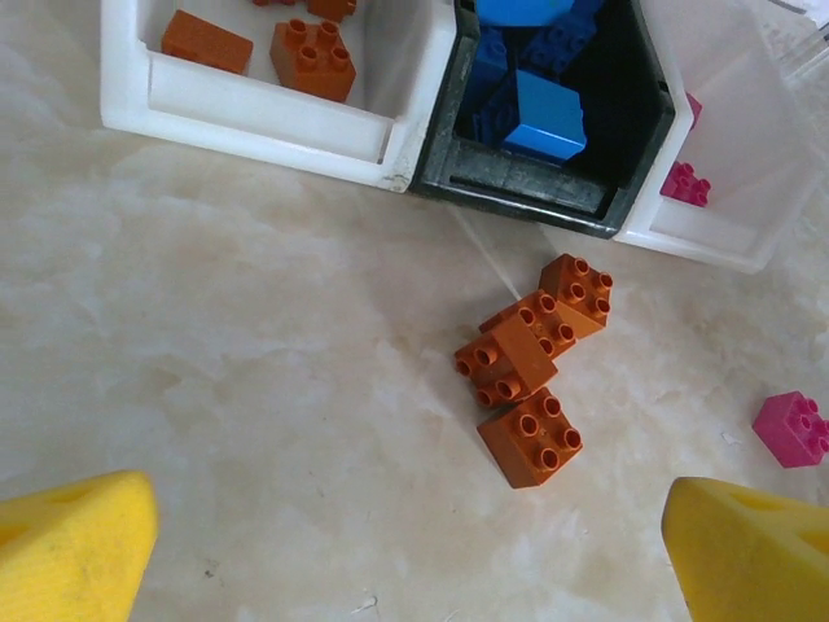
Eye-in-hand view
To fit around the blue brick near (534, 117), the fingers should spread 4.9 centimeters.
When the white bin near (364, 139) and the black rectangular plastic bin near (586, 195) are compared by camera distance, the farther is the black rectangular plastic bin.
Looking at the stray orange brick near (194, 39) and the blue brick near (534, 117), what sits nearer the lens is the stray orange brick.
